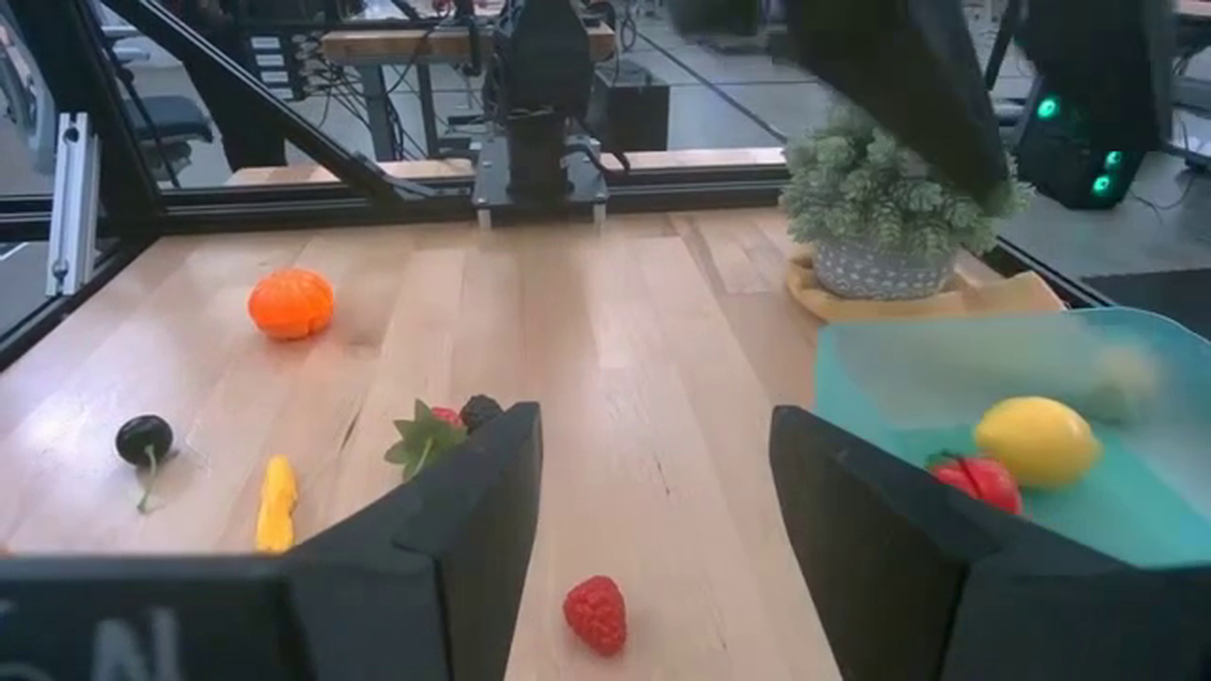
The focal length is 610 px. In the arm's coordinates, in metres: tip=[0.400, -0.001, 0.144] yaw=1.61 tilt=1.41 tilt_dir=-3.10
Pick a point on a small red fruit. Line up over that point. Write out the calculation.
Small red fruit: pixel (595, 606)
Where the gripper would land: below the picture
Offset right in the picture ≈ -0.015 m
Offset up in the picture ≈ 0.065 m
Picture right, in the arm's axes = (cos(yaw), sin(yaw)) = (cos(1.61), sin(1.61)) = (-0.039, 0.999)
Picture up, in the arm's axes = (-sin(yaw), cos(yaw)) = (-0.999, -0.039)
Move = offset right * picture right + offset up * picture up = -0.015 * (-0.039, 0.999) + 0.065 * (-0.999, -0.039) = (-0.064, -0.018) m
Goal = tip + move = (0.400, -0.001) + (-0.064, -0.018) = (0.336, -0.019) m
Distance to move = sqrt((-0.064)^2 + (-0.018)^2) = 0.066 m
Already lined up (within 0.02 m)? 0.066 >= 0.02, so no
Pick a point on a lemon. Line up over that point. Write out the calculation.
Lemon: pixel (1032, 434)
Where the gripper would land: below the picture
Offset right in the picture ≈ 0.194 m
Offset up in the picture ≈ 0.145 m
Picture right, in the arm's axes = (cos(yaw), sin(yaw)) = (cos(1.61), sin(1.61)) = (-0.039, 0.999)
Picture up, in the arm's axes = (-sin(yaw), cos(yaw)) = (-0.999, -0.039)
Move = offset right * picture right + offset up * picture up = 0.194 * (-0.039, 0.999) + 0.145 * (-0.999, -0.039) = (-0.152, 0.188) m
Goal = tip + move = (0.400, -0.001) + (-0.152, 0.188) = (0.248, 0.187) m
Distance to move = sqrt((-0.152)^2 + 0.188^2) = 0.242 m
Already lined up (within 0.02 m)? 0.242 >= 0.02, so no
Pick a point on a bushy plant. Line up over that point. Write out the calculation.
Bushy plant: pixel (863, 195)
Where the gripper would land: below the picture
Offset right in the picture ≈ 0.147 m
Offset up in the picture ≈ 0.281 m
Picture right, in the arm's axes = (cos(yaw), sin(yaw)) = (cos(1.61), sin(1.61)) = (-0.039, 0.999)
Picture up, in the arm's axes = (-sin(yaw), cos(yaw)) = (-0.999, -0.039)
Move = offset right * picture right + offset up * picture up = 0.147 * (-0.039, 0.999) + 0.281 * (-0.999, -0.039) = (-0.286, 0.136) m
Goal = tip + move = (0.400, -0.001) + (-0.286, 0.136) = (0.114, 0.135) m
Distance to move = sqrt((-0.286)^2 + 0.136^2) = 0.317 m
Already lined up (within 0.02 m)? 0.317 >= 0.02, so no
